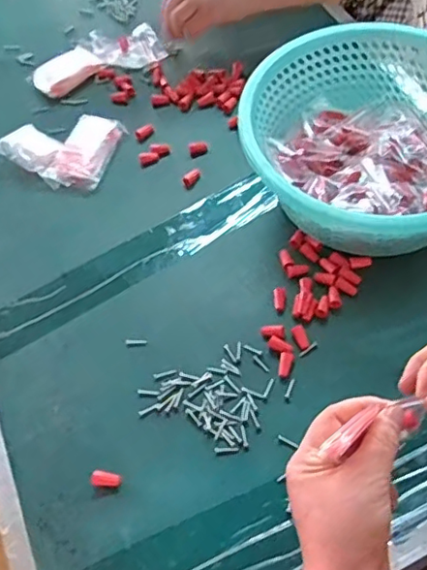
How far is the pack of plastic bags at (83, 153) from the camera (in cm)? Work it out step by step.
Opposite edges: (102, 117), (66, 187)
True size ≈ 9.4 cm
Apparent size = √((102 − 66)² + (187 − 117)²) = 79 px
Focal length ≈ 590 px
Distance = focal length × true size ÷ apparent size = 590 × 9.4 ÷ 79 = 70.2 cm
